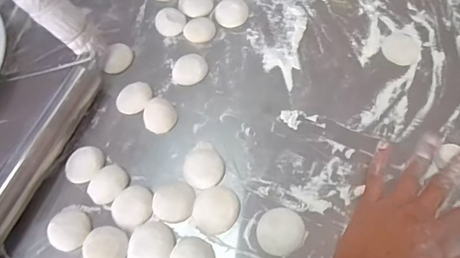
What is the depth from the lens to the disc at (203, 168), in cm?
42.0
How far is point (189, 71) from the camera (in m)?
0.474
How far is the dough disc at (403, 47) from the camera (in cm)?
49.7
